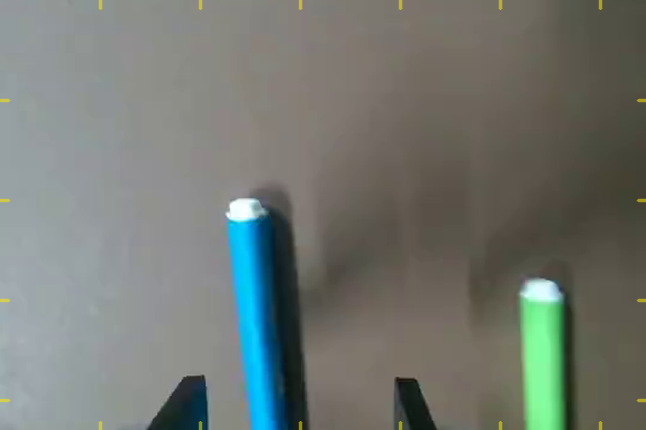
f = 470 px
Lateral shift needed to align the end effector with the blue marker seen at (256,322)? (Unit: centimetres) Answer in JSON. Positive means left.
{"left_cm": 1.9}
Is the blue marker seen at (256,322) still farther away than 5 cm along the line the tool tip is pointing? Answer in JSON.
{"estimate": false}
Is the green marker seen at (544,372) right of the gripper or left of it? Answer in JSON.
{"estimate": "right"}
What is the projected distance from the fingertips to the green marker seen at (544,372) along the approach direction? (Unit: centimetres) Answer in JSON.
{"estimate_cm": 3.5}
